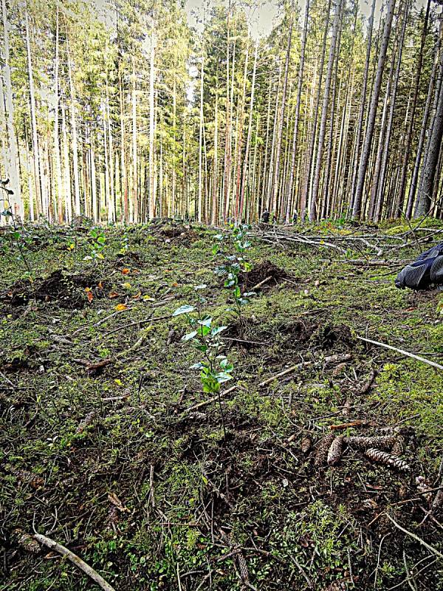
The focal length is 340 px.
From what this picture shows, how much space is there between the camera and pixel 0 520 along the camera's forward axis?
4.87 ft

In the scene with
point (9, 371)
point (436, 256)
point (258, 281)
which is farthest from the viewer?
point (258, 281)

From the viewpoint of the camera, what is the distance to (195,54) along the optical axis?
21.5 meters

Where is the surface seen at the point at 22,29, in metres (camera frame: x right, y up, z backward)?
(-9.49, 12.69, -16.38)

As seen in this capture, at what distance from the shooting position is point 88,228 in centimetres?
964

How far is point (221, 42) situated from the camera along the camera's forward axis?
2044cm

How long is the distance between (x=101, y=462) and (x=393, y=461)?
1.44 m

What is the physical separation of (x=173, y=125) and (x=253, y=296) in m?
21.3

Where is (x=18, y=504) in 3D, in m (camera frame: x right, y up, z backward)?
(-0.92, -0.95, -1.56)

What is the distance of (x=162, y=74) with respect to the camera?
19.4 meters

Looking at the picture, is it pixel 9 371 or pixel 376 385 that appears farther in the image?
pixel 9 371

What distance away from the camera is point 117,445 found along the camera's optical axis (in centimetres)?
191

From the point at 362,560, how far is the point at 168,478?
2.90 feet

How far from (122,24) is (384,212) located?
57.4ft

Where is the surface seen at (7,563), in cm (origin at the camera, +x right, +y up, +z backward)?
(-82, -103, -132)

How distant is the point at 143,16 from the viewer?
15.9m

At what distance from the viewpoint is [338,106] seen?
71.9 feet

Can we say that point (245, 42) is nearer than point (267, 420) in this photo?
No

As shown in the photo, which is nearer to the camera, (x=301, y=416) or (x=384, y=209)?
(x=301, y=416)

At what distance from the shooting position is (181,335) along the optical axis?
3252 mm

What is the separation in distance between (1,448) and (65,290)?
272cm

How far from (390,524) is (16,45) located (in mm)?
22764

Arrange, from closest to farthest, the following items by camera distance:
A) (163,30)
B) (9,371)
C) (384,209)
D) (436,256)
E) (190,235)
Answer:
(9,371)
(436,256)
(190,235)
(163,30)
(384,209)
